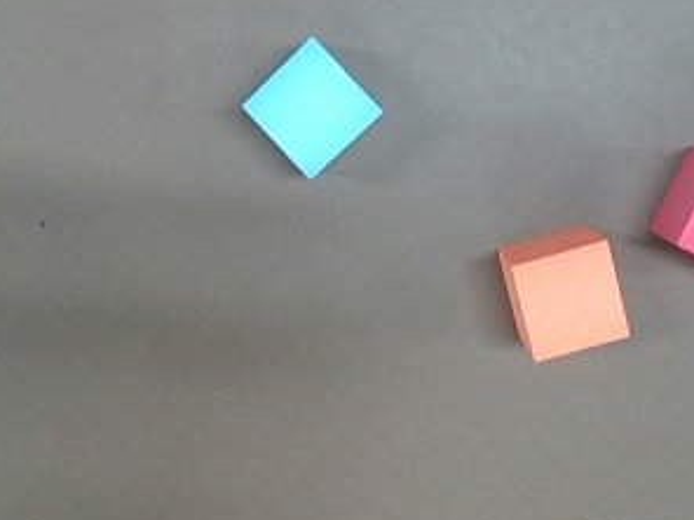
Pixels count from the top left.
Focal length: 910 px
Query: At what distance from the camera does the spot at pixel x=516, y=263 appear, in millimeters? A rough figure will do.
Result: It's 546 millimetres away.
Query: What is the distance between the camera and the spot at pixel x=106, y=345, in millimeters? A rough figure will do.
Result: It's roughly 616 millimetres from the lens.
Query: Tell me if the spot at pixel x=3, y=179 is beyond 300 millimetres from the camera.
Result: yes
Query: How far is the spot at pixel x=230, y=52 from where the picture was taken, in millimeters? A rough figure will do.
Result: Roughly 580 millimetres.
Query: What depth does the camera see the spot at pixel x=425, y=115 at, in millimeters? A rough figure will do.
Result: Depth: 585 millimetres.
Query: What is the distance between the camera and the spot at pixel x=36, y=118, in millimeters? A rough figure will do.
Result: Somewhere near 589 millimetres.
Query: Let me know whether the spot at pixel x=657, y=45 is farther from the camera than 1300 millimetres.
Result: no
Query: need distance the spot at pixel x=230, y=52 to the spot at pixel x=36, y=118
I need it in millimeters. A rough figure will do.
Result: That's roughly 134 millimetres.
